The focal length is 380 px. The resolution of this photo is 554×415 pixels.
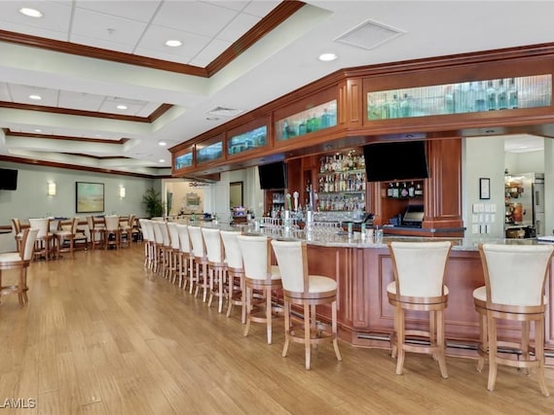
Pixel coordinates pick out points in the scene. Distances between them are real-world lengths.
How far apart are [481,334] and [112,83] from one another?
459 cm

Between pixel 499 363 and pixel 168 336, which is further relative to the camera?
pixel 168 336

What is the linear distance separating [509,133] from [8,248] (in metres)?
11.5

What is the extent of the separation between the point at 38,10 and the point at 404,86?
11.3 ft

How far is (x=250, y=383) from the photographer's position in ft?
9.53

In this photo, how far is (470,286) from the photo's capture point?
11.3 feet

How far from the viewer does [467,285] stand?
11.3ft

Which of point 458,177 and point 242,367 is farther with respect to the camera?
point 458,177

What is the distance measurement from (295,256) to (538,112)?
253cm

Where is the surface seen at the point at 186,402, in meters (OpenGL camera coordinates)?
(-0.62, -1.34, -2.63)

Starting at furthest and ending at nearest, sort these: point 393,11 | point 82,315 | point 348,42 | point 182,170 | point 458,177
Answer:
1. point 182,170
2. point 458,177
3. point 82,315
4. point 348,42
5. point 393,11

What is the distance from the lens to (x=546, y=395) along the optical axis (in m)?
2.69

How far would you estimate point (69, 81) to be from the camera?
4348 millimetres

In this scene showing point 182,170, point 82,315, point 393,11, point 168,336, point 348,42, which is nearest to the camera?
point 393,11

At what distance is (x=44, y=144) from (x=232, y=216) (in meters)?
4.85

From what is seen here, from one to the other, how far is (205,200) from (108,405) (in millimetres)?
9674

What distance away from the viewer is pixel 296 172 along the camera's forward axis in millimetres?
8646

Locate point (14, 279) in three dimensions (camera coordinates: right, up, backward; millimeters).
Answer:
(-4871, -1336, -7118)

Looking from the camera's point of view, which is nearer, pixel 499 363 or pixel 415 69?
pixel 499 363

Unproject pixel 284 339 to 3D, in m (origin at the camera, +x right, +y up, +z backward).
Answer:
(0.08, -1.33, -3.84)

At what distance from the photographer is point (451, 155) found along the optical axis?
244 inches

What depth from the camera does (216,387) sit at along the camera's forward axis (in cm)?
285

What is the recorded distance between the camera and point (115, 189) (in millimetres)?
14517
